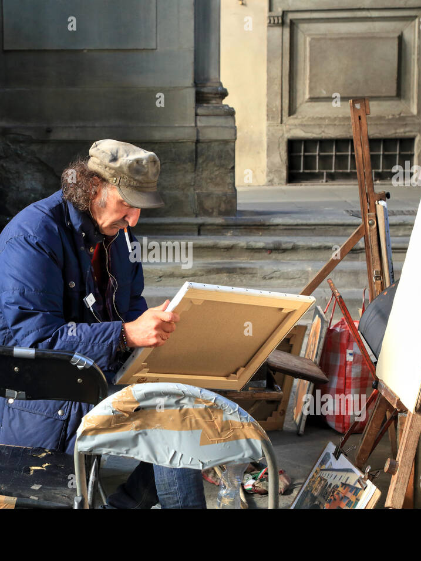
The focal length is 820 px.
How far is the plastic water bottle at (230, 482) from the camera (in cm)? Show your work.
Edges: (232, 463), (232, 508)
Physical span ≈ 12.3 cm
Span in the image = 508 - 463 = 45 px
Depth = focal length * physical span / span in the image = 820 * 12.3 / 45 = 224.1 cm
